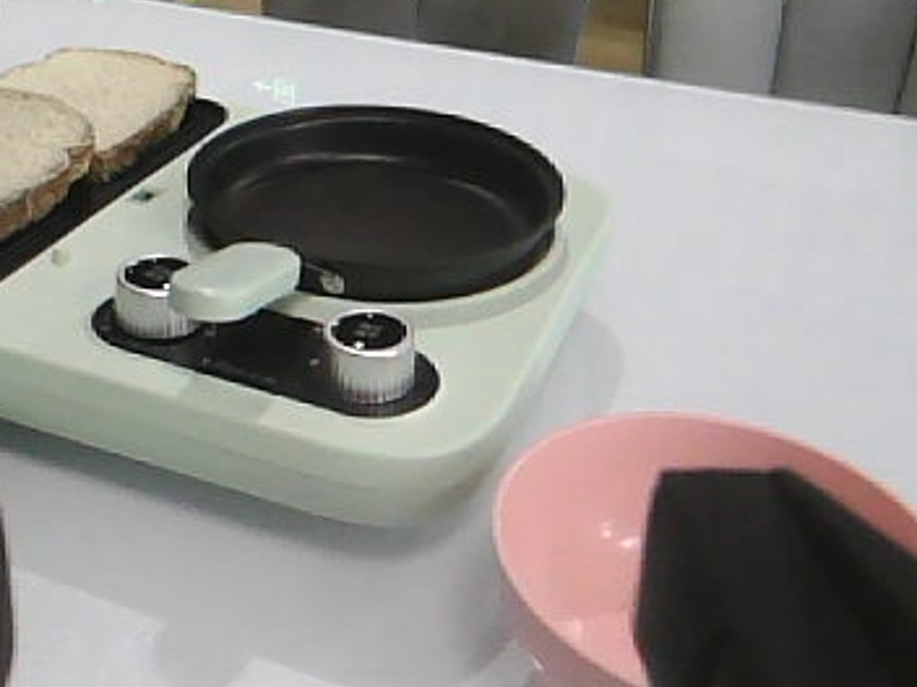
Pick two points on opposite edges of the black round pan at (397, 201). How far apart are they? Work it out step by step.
Physical span ~ 15.6 cm
Opposite edges: (194, 204), (561, 204)
Apparent span = 561 - 194 = 367 px
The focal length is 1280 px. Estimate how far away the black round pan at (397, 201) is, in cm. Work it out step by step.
Depth = focal length * physical span / apparent span = 1280 * 15.6 / 367 = 54.4 cm
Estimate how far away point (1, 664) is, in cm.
10.9
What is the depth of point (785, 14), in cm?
127.5
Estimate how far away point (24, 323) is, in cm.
47.8
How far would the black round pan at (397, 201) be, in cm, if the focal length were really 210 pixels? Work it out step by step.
Depth = focal length * physical span / apparent span = 210 * 15.6 / 367 = 8.9 cm
